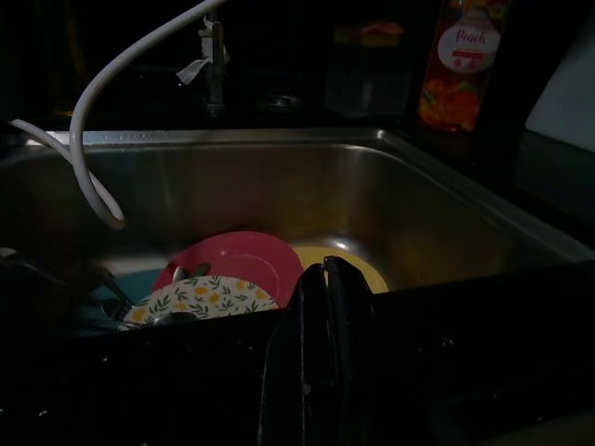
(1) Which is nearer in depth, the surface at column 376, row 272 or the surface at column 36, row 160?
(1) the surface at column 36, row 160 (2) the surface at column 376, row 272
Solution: (1) the surface at column 36, row 160
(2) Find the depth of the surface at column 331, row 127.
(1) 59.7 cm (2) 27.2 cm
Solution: (1) 59.7 cm
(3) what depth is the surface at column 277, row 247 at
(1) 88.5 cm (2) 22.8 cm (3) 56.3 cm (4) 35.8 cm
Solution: (3) 56.3 cm
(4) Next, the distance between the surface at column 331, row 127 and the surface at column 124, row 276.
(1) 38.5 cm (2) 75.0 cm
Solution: (1) 38.5 cm
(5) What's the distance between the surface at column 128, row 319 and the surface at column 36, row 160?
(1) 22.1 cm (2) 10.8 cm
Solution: (1) 22.1 cm
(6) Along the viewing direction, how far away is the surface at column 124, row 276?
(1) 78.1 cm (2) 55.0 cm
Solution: (2) 55.0 cm
